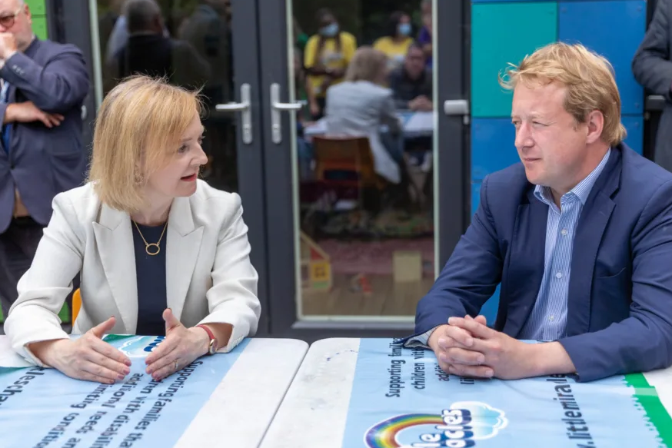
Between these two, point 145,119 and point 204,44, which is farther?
point 204,44

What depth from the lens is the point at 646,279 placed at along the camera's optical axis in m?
1.91

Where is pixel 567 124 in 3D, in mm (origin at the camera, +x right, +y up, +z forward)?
(535, 229, 2071)

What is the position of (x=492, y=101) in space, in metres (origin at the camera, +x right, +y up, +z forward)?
(0.67, 0.53, 3.86)

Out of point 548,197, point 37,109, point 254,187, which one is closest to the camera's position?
point 548,197

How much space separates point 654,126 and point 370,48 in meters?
1.28

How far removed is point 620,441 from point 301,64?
2.95 metres

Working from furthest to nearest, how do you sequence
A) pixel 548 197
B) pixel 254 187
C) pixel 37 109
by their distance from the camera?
pixel 254 187 → pixel 37 109 → pixel 548 197

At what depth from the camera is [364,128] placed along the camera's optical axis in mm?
4165

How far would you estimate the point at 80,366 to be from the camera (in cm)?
178

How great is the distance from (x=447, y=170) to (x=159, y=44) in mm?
1541

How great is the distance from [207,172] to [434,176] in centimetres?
113

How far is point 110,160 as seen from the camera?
222 cm

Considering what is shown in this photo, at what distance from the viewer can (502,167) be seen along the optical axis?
12.7 feet

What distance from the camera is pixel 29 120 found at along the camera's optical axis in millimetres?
3506

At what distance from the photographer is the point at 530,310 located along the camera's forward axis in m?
2.16

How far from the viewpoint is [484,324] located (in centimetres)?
176

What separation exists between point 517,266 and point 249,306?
0.65 m

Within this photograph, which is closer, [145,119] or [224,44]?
[145,119]

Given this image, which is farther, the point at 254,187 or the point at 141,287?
the point at 254,187

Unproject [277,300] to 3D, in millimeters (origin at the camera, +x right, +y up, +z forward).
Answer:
(-275, -360, 4228)

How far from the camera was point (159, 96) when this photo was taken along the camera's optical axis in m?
2.19

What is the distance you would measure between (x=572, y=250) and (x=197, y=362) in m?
0.89
